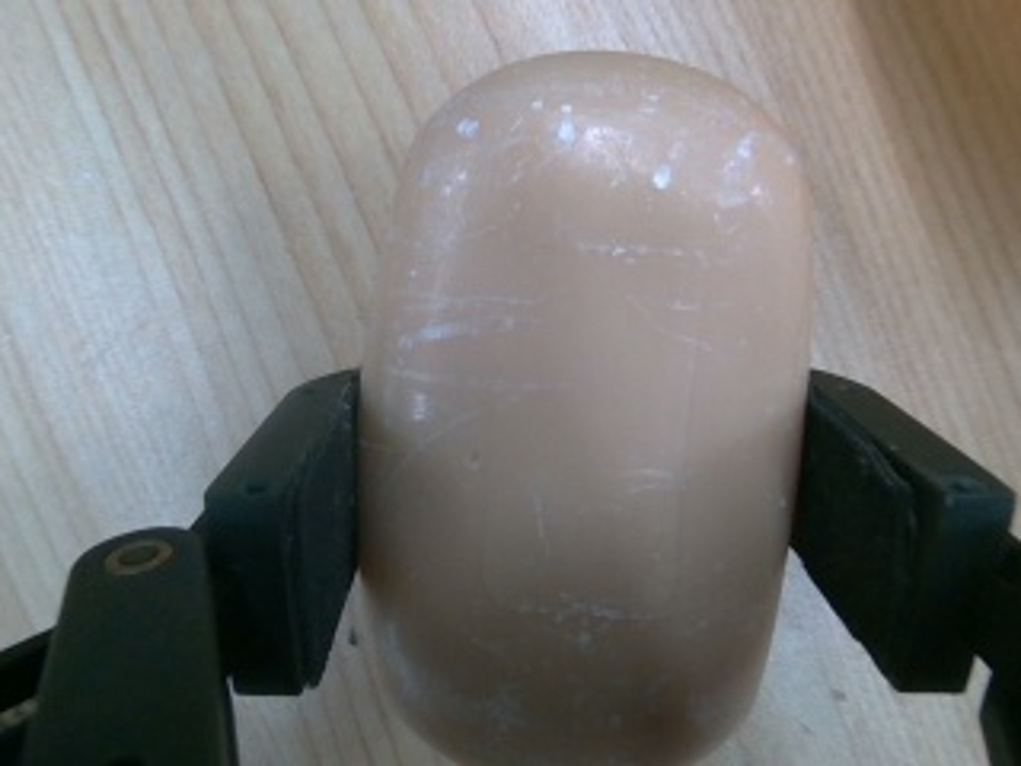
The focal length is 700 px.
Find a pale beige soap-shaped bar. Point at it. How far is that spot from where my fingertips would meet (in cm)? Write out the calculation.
Where the fingertips would meet: pixel (573, 422), depth ≈ 11.2 cm
Pale beige soap-shaped bar: pixel (588, 352), depth ≈ 7.4 cm
Ahead = object depth - fingertip depth = 7.4 - 11.2 = -3.8 cm
Right of the fingertips ≈ -0.1 cm
Down from the fingertips ≈ -1.0 cm
Straight-line distance = sqrt(ahead^2 + right^2 + down^2) = sqrt((-3.8)^2 + (-0.1)^2 + (-1.0)^2) = 3.9 cm
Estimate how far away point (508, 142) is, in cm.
7.5
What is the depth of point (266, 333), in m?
0.11
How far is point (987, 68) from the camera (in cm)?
10.8
